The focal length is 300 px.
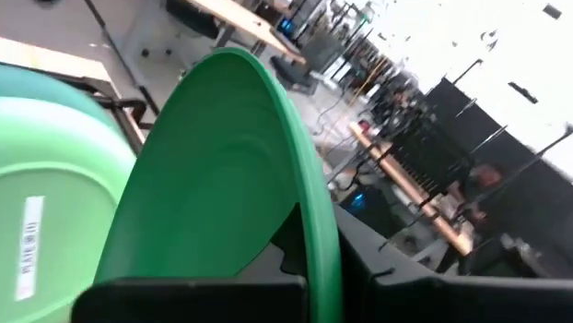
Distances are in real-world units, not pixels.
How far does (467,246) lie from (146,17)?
9.853 ft

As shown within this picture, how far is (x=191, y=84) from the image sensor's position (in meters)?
0.180

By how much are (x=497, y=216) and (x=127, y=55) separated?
11.517 feet

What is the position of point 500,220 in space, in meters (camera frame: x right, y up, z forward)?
(1.917, -0.524, 2.619)

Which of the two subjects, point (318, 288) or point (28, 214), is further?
point (28, 214)

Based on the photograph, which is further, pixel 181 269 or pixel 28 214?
pixel 28 214

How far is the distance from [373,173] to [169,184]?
247.9 cm

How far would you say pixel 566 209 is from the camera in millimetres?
2316

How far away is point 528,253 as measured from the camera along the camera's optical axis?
221.5cm

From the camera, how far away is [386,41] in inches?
162.68

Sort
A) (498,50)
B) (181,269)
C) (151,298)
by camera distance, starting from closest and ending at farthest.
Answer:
(151,298)
(181,269)
(498,50)

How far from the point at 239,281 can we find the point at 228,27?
3.669 metres

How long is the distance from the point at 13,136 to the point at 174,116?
0.468 feet

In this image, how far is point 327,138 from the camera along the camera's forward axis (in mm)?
4244

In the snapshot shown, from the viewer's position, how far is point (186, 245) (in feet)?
0.619

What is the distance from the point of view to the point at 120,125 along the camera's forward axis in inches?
25.87

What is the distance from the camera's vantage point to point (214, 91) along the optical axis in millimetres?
170

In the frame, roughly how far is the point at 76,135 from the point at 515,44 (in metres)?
3.970

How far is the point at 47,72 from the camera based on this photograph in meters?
0.605

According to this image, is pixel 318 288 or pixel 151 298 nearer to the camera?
pixel 151 298

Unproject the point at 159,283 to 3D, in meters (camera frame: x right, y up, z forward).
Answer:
(-0.014, -0.014, 0.034)

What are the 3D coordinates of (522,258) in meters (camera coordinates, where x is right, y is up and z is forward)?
(1.743, -0.717, 2.153)

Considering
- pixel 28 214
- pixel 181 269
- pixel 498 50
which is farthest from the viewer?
pixel 498 50
